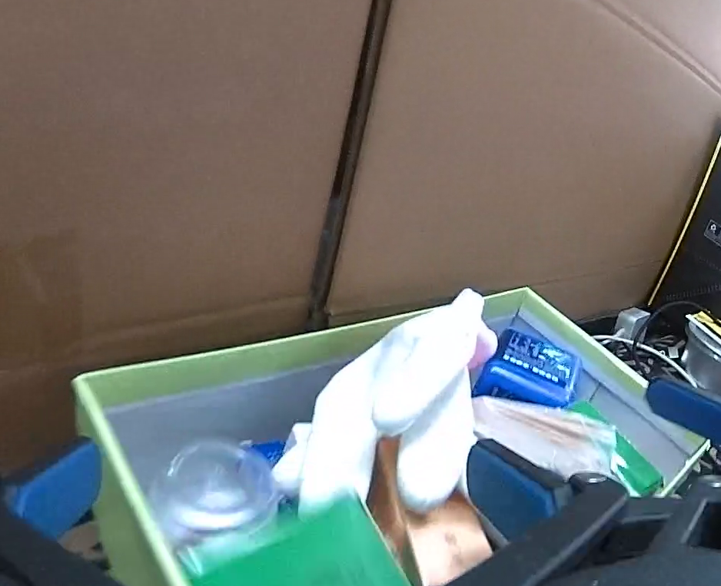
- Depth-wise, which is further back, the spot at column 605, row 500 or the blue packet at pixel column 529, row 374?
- the blue packet at pixel column 529, row 374
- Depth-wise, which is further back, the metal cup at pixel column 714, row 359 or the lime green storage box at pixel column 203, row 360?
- the metal cup
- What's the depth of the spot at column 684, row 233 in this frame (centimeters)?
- around 59.6 cm
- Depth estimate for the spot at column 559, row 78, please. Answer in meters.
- around 0.352 m
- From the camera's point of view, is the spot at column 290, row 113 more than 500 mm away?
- no
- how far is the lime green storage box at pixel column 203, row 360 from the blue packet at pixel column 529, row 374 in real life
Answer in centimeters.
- around 16.2 cm
